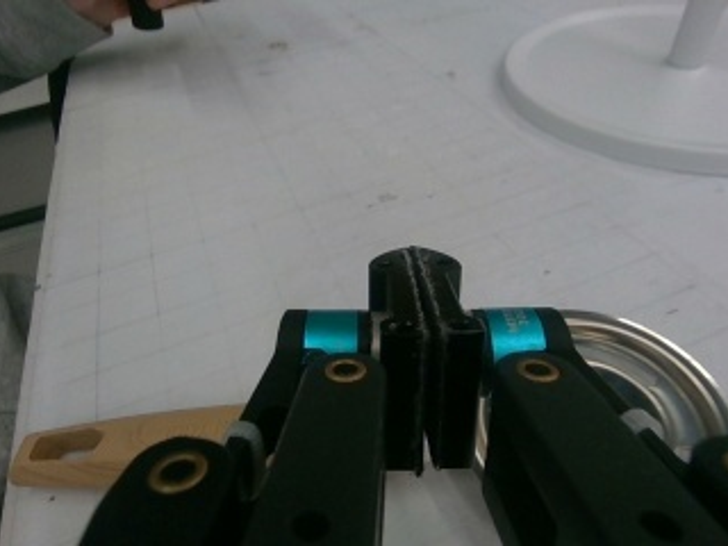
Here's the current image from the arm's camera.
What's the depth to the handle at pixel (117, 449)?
About 0.141 m.
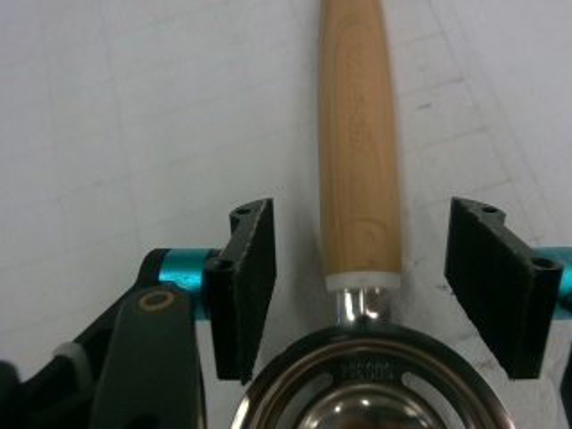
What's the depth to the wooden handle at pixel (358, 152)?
About 0.107 m.
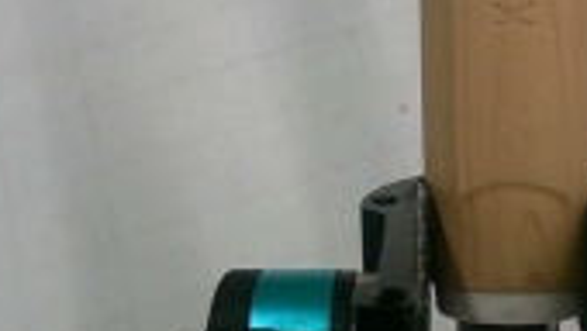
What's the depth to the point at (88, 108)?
About 0.208 m.
